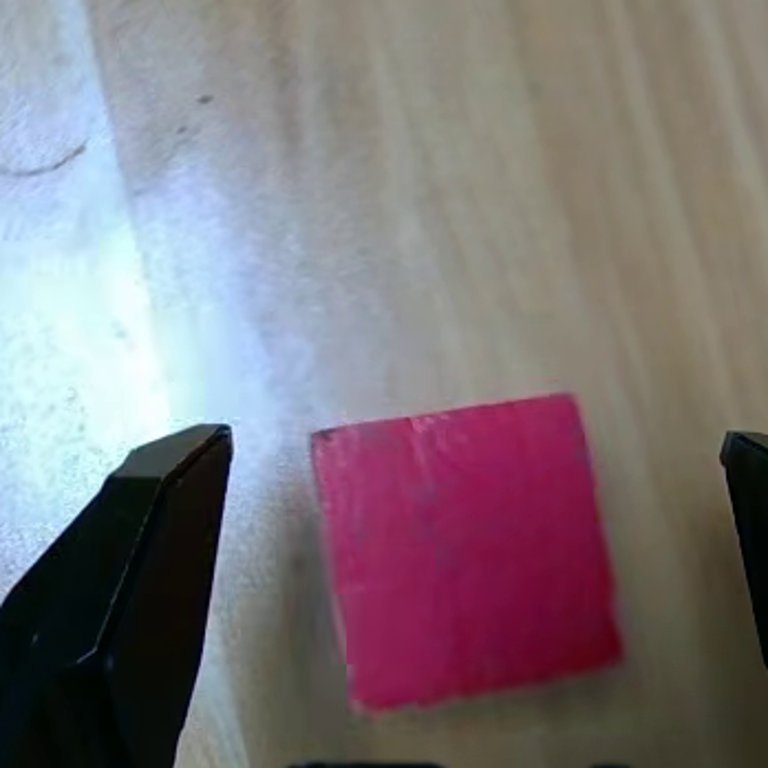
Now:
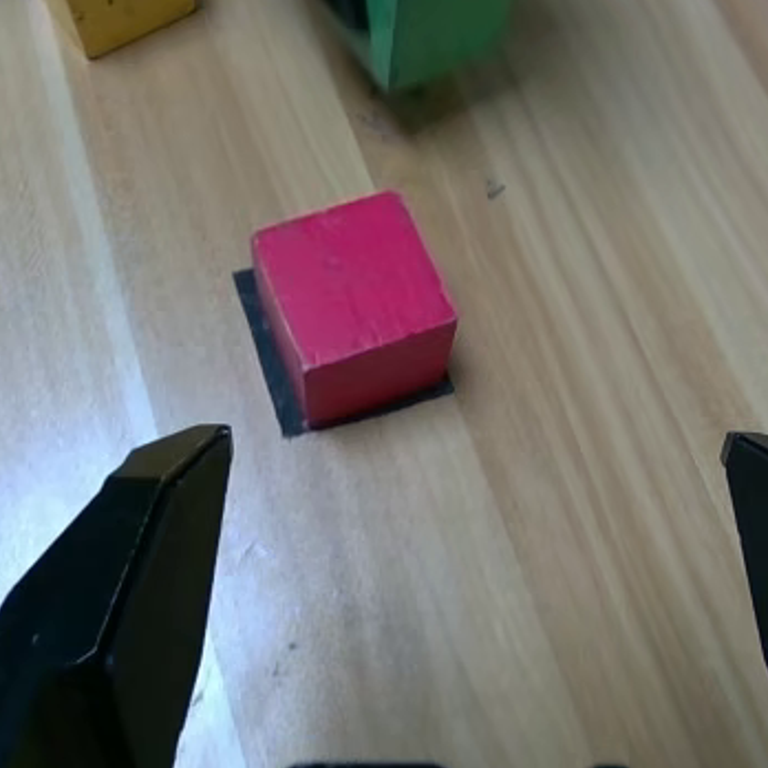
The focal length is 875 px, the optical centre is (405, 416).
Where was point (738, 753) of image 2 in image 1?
[739, 313]
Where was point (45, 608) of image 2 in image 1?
on the gripper
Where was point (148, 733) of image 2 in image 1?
on the gripper
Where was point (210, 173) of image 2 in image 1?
out of view
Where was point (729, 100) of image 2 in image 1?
out of view
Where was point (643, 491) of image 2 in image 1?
out of view
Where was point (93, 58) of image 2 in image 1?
out of view
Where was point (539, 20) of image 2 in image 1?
out of view
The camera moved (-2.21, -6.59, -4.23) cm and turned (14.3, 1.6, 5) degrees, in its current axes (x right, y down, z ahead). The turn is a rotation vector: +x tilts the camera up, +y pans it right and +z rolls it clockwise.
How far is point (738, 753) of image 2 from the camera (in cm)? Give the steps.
Match in image 1: (739, 313)
Lens distortion: small
Corrected for the turn = (739, 313) rotated by (-14.3, -1.6, -5) degrees = (710, 505)
Shift in y = 505 - 753 = -248 px
Pixels from centre = 505 - 416 = 89 px
Depth = (focal length * move down - pixels from centre * move ahead) / shift = (875 * (-6.59) - 89 * (-4.23)) / (-248) = (-5766.25 - (-376.47)) / (-248) = -5389.78 / (-248) = 21.7 cm
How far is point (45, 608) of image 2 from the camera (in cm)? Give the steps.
Match in image 1: it moves with the camera, so can't triangulate
Estimated depth ~ 8.3 cm
